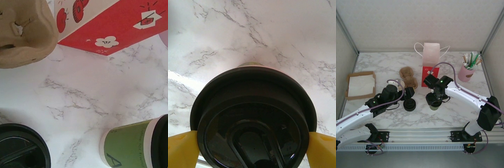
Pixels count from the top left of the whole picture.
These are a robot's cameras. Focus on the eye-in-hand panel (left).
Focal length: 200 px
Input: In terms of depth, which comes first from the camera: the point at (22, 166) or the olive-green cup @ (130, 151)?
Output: point at (22, 166)
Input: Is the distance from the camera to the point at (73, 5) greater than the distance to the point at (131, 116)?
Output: No
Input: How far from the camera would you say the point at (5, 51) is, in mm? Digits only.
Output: 222
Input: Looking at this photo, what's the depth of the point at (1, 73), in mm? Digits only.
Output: 247
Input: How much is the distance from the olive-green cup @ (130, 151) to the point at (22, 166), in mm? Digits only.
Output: 130
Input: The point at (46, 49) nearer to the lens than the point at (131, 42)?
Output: Yes
